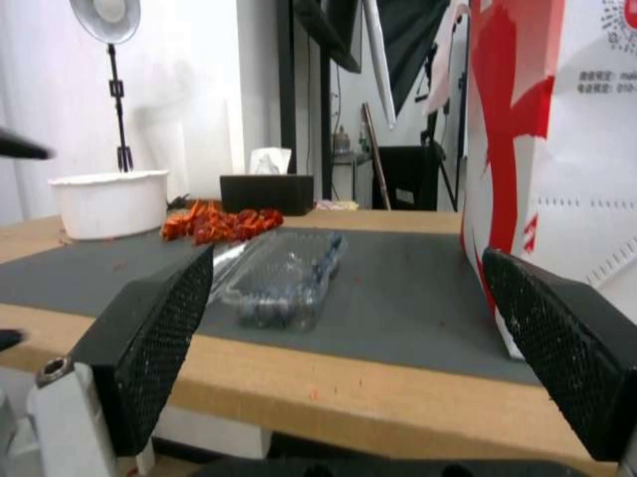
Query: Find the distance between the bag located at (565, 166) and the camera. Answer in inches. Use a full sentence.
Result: From the viewpoint of this photo, the bag located at (565, 166) is 8.7 in away.
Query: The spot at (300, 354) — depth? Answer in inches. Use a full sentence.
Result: Looking through the camera, the spot at (300, 354) is about 10.9 in away.
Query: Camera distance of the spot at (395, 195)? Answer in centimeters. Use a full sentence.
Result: Looking through the camera, the spot at (395, 195) is about 280.7 cm away.
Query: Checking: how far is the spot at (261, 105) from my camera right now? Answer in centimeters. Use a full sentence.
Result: From where the picture was taken, the spot at (261, 105) is about 101.4 cm away.
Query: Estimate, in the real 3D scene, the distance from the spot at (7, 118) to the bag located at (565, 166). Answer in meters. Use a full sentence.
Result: The real-world distance between the spot at (7, 118) and the bag located at (565, 166) is approximately 1.544 m.
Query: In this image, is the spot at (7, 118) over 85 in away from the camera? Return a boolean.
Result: false
